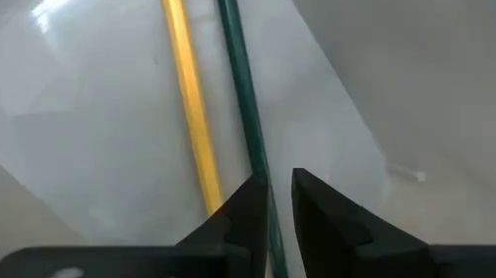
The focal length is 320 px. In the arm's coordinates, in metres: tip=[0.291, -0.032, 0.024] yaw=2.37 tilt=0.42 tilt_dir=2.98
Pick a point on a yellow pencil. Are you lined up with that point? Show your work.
Yellow pencil: at (199, 147)
Spot straight below the gripper: (251, 166)
Offset right in the image: about -0.022 m
Offset up in the image: about 0.009 m
Image right, in the arm's axes = (cos(yaw), sin(yaw)) = (cos(2.37), sin(2.37)) = (-0.717, 0.697)
Image up, in the arm's axes = (-sin(yaw), cos(yaw)) = (-0.697, -0.717)
Move = offset right * image right + offset up * image up = -0.022 * (-0.717, 0.697) + 0.009 * (-0.697, -0.717) = (0.010, -0.022) m
Goal = tip + move = (0.291, -0.032) + (0.010, -0.022) = (0.301, -0.054) m
Length of the move = sqrt(0.010^2 + (-0.022)^2) = 0.024 m
Lined up (within 0.02 m)? 0.024 >= 0.02, so no
